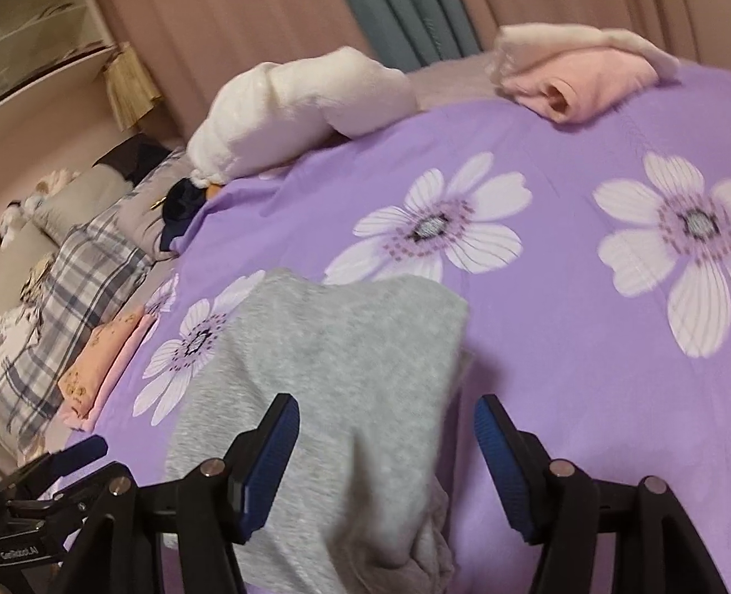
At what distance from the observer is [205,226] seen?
628 mm

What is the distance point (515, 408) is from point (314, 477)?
0.12 metres

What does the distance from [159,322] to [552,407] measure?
63.2 cm

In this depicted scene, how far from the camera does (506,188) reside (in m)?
0.35

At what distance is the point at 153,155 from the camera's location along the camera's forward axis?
4.068 feet

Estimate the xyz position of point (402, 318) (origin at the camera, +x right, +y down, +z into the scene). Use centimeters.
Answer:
(1.8, 1.1, 16.7)

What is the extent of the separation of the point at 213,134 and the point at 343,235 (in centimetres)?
36.8

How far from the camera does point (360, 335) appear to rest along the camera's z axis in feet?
0.58

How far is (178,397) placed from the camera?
0.35 metres

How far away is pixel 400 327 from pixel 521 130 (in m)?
0.38

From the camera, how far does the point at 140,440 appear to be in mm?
325

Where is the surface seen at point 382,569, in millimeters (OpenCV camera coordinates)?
(4, 104, 100)

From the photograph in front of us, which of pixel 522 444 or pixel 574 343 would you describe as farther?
pixel 574 343

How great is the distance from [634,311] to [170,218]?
89.1 centimetres

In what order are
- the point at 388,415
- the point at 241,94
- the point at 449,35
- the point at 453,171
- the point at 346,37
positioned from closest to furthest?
the point at 388,415 < the point at 453,171 < the point at 241,94 < the point at 449,35 < the point at 346,37

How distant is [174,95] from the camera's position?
4.161 feet

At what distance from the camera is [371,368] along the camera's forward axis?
0.537ft

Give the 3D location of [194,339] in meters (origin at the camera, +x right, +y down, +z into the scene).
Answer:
(-0.246, 0.057, 0.442)

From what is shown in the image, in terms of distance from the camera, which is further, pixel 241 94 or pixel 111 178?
pixel 111 178

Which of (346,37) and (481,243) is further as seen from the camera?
(346,37)

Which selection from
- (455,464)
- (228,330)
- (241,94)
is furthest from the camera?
(241,94)

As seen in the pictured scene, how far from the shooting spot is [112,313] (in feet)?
2.49

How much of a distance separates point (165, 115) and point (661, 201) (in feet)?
6.36
